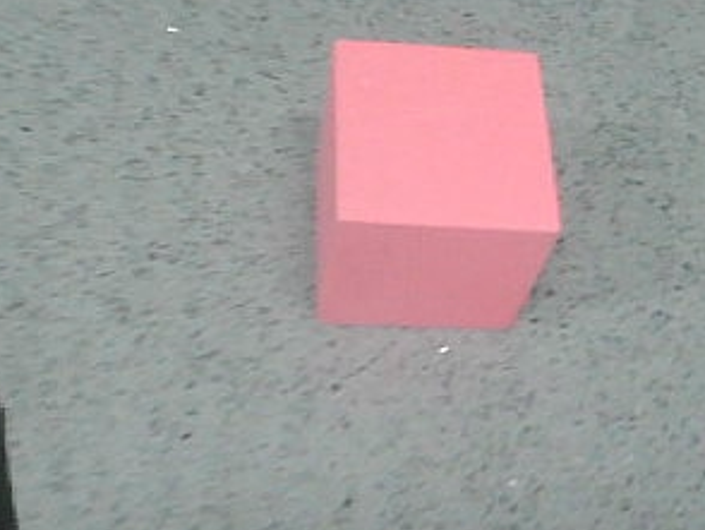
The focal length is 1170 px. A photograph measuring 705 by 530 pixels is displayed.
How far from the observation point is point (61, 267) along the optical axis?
0.353m

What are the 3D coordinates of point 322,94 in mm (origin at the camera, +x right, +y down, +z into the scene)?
(-10, -58, 396)

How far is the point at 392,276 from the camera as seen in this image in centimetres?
32.8

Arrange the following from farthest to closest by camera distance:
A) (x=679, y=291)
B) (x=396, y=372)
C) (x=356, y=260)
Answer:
1. (x=679, y=291)
2. (x=396, y=372)
3. (x=356, y=260)

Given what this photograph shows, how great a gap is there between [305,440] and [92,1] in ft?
0.566

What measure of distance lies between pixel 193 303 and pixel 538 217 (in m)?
0.108

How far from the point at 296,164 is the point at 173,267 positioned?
0.053 m

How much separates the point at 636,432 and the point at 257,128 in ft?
0.504

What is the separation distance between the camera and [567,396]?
0.353 metres

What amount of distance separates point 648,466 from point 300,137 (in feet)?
0.492

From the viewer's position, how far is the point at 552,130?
0.401 m

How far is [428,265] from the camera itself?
1.059 ft

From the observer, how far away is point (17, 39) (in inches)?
15.45

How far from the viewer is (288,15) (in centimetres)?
41.1

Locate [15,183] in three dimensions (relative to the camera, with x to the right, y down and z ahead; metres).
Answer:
(-0.102, -0.025, 0.365)

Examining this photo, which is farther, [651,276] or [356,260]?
[651,276]

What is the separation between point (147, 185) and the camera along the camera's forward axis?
37.1cm

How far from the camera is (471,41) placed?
16.38 inches

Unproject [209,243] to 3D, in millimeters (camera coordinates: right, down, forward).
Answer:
(-43, -7, 363)

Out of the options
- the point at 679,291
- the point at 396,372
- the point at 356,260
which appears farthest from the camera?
the point at 679,291

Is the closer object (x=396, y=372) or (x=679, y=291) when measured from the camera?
(x=396, y=372)

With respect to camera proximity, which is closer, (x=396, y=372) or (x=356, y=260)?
(x=356, y=260)

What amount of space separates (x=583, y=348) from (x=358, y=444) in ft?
0.254
